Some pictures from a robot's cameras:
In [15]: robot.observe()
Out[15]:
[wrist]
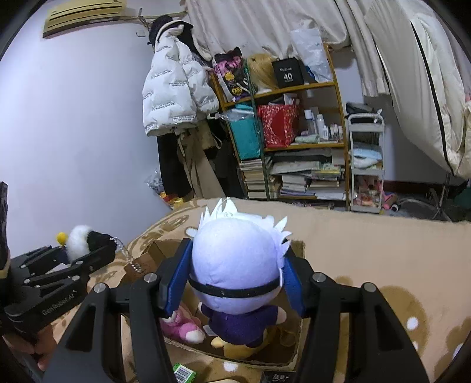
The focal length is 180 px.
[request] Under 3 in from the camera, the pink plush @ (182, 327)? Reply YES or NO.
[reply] NO
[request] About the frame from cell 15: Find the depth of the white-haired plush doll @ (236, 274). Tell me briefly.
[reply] Around 3.5 in.
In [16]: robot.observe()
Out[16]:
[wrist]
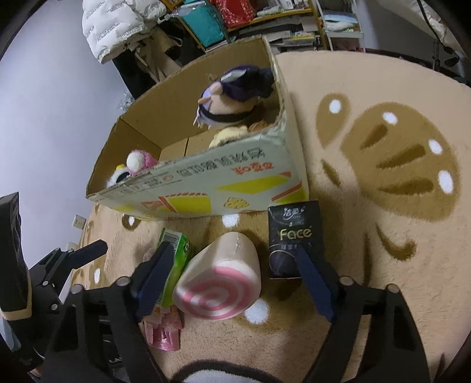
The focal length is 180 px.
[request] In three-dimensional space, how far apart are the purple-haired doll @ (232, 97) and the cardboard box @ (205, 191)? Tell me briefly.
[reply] approx 3.6 in
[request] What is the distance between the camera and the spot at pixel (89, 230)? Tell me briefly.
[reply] That's 15.5 in.
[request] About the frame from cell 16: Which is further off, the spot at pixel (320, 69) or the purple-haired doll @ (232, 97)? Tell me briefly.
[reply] The spot at pixel (320, 69) is further.
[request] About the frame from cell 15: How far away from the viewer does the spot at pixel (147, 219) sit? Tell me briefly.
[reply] Depth: 50.2 in.
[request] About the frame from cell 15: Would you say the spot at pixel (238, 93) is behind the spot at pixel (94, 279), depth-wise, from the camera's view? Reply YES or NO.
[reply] YES
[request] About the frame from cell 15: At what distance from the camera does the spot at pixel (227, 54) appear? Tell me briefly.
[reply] Its depth is about 32.0 in.
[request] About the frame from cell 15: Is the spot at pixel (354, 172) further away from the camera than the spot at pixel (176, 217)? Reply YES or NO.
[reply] YES
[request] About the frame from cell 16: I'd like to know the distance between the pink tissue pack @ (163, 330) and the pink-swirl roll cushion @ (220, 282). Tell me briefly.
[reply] 5.0 in
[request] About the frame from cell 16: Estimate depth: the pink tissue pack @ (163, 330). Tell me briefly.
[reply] Its depth is about 6.3 in.
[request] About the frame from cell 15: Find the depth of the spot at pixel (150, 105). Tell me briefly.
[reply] The spot at pixel (150, 105) sits about 32.0 in away.
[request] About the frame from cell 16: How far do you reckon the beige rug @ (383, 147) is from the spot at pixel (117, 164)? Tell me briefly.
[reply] About 13.6 in.
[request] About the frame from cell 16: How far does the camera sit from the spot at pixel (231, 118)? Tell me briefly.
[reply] It's about 7.0 in away.
